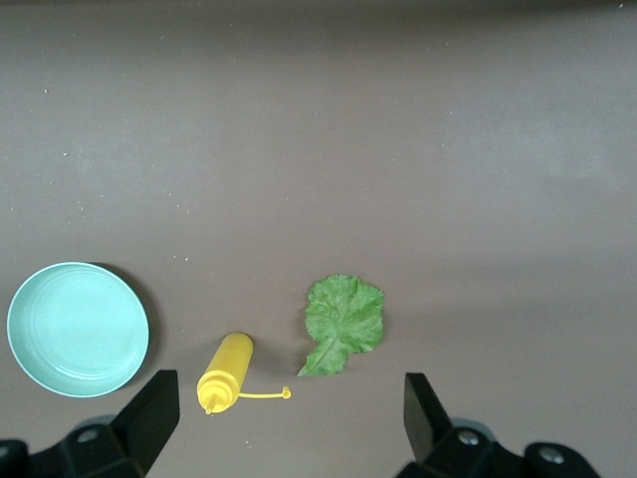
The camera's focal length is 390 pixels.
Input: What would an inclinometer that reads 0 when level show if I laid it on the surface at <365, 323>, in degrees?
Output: Around 6°.
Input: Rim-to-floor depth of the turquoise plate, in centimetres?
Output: Around 1.8 cm.
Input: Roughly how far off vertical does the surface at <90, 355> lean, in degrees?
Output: Around 89°.
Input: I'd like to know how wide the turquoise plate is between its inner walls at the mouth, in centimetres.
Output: Around 19.0 cm.
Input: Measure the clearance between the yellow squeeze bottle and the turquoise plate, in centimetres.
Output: Around 11.5 cm.
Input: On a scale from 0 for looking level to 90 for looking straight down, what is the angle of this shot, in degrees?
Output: Around 84°.
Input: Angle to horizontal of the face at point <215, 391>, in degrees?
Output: Around 27°.
